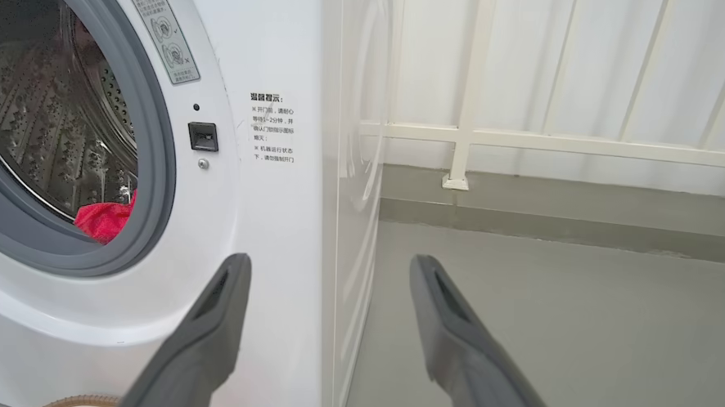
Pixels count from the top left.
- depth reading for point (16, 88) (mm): 556
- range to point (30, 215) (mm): 444
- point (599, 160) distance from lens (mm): 1276
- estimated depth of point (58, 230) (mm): 445
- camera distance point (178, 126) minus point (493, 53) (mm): -840
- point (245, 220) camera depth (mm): 305
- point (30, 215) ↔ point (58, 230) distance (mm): 41
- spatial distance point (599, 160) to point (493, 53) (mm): 465
